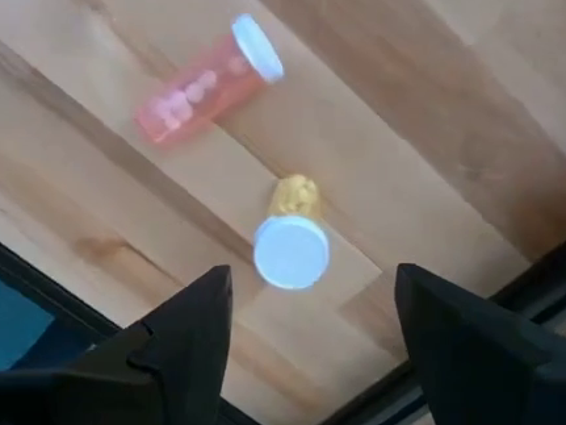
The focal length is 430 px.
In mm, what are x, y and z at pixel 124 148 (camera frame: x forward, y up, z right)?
(209, 32, -79)

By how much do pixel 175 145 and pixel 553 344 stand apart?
0.585ft

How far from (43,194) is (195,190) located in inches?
3.21

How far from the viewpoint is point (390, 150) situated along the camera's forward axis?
7.96 inches

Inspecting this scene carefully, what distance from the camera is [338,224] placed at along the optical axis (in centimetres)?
22.0

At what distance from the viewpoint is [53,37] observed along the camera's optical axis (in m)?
0.190

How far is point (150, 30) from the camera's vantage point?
0.187 m

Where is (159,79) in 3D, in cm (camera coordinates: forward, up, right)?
(19.5, 6.1, -5.7)

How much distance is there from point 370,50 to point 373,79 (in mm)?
12

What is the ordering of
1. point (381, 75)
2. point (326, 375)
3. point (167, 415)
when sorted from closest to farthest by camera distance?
point (167, 415), point (381, 75), point (326, 375)

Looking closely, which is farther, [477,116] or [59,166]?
[59,166]

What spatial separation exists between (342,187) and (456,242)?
6.7cm

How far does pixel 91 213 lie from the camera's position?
22.5 cm

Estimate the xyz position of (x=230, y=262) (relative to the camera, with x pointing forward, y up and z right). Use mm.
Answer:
(232, -27, -29)

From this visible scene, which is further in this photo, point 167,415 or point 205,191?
point 205,191

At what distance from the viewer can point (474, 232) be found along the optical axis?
217mm

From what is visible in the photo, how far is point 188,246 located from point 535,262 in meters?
0.182

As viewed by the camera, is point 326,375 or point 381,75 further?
point 326,375

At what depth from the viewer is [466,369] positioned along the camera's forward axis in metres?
0.075

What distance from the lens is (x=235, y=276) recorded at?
23.6 cm

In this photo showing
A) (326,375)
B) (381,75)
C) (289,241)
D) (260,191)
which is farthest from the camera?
(326,375)

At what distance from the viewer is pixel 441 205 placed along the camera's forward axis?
212 mm

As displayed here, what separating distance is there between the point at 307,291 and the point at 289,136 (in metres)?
0.088
